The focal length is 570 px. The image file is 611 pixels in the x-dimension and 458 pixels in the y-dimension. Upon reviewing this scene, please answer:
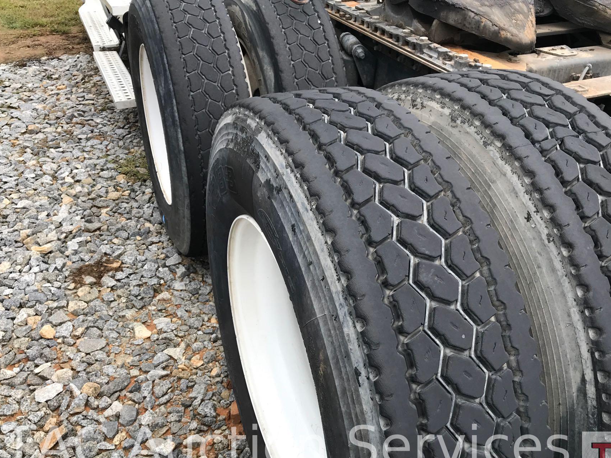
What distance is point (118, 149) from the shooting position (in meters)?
4.41

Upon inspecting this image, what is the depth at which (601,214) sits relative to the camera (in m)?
1.37

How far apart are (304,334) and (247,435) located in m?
0.96

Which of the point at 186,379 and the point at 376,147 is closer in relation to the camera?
the point at 376,147

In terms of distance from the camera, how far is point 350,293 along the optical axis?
117cm

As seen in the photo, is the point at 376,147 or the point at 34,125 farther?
the point at 34,125

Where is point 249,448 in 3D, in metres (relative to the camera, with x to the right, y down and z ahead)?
(-0.21, 0.83, 2.15)

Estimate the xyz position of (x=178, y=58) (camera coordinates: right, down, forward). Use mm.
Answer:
(-576, -777, 2613)

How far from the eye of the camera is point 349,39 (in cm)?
315

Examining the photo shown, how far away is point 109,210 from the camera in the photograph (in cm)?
369

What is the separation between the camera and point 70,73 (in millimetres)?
5815

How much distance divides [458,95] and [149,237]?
2294 mm

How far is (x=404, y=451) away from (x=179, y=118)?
6.32 feet

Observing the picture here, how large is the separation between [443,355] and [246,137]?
83 centimetres

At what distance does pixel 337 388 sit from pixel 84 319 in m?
2.00

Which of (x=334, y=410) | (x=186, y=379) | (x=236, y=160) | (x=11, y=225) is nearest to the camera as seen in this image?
(x=334, y=410)

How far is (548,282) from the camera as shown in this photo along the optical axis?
1.36 m

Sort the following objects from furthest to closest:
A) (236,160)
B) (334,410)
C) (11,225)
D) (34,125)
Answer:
(34,125) → (11,225) → (236,160) → (334,410)

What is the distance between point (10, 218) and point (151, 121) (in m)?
1.09

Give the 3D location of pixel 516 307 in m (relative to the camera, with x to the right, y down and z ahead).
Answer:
(0.46, 0.17, 1.23)

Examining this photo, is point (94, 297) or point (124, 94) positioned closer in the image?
point (94, 297)

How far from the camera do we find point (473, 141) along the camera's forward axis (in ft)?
5.23

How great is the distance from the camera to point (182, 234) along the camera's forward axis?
299 centimetres
